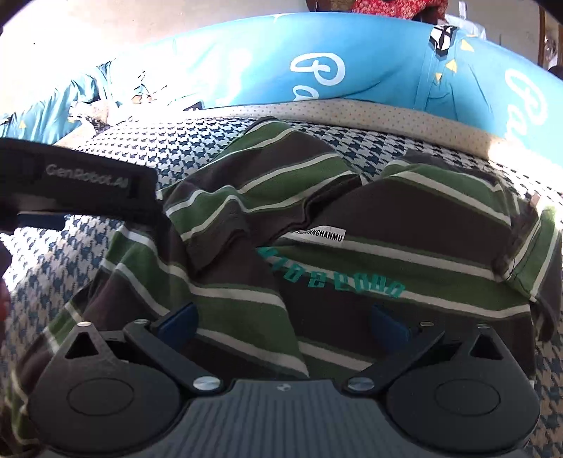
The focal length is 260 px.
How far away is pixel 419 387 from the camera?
5.0 centimetres

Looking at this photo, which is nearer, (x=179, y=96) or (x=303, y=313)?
(x=303, y=313)

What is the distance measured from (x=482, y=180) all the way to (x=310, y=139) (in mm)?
165

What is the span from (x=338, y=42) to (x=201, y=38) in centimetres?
25.7

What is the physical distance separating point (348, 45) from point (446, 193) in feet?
0.91

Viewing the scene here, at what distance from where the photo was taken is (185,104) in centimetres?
40.0

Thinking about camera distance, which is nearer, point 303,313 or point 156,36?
point 303,313

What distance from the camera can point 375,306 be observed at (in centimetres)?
13.4

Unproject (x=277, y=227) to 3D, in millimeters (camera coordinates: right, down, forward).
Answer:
(-4, -13, 193)

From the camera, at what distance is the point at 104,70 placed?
0.44 meters

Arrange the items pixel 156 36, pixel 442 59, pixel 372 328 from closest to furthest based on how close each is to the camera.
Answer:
1. pixel 372 328
2. pixel 442 59
3. pixel 156 36

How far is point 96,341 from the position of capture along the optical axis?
0.06 meters

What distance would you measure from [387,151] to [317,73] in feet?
0.52

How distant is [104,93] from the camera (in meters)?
0.47

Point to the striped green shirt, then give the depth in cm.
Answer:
(317, 254), 17.6 cm

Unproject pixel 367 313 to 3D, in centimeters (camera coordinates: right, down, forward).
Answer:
(5.1, 4.1, 14.9)

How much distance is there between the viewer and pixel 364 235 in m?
0.16

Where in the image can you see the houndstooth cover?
[46, 268]

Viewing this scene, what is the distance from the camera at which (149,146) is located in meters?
0.34
